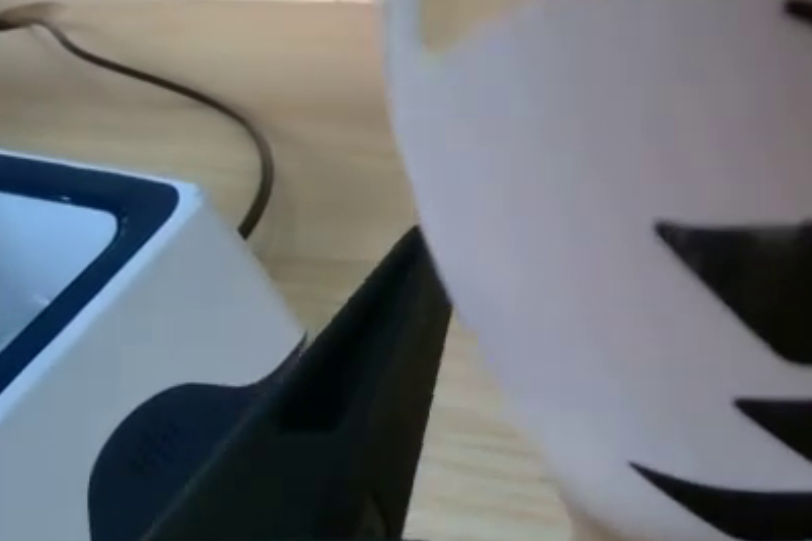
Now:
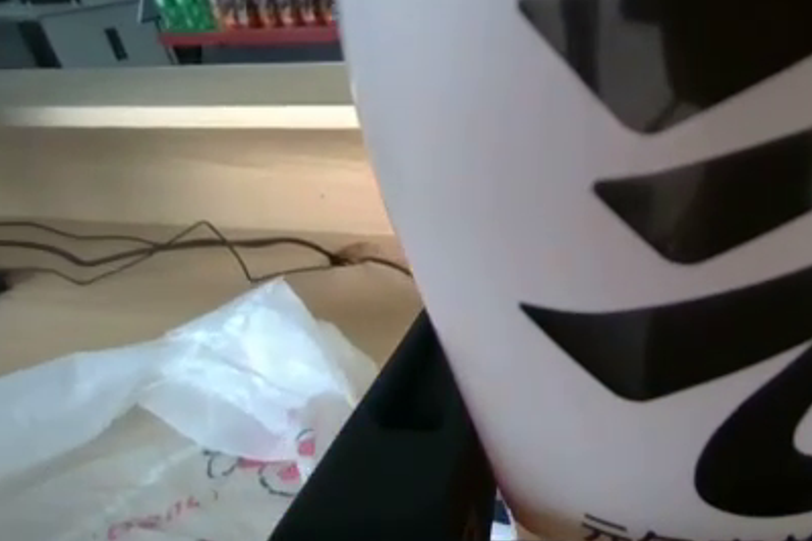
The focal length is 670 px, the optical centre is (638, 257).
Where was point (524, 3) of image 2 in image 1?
moved
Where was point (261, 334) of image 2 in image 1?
out of view
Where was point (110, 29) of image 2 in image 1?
out of view
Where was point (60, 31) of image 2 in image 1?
out of view
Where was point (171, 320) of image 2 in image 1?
out of view
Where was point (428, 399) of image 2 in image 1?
on the gripper
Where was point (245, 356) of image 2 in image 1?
out of view
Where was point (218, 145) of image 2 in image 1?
out of view
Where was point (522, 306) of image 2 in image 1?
moved
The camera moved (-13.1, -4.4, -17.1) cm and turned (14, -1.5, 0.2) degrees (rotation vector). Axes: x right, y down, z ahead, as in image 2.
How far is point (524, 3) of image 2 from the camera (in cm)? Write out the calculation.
Match in image 1: it moved, so can't triangulate
Estimated depth ≈ 4.4 cm
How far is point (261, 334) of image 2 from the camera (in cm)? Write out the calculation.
Match in image 1: out of view, so can't triangulate
Estimated depth ≈ 38.7 cm
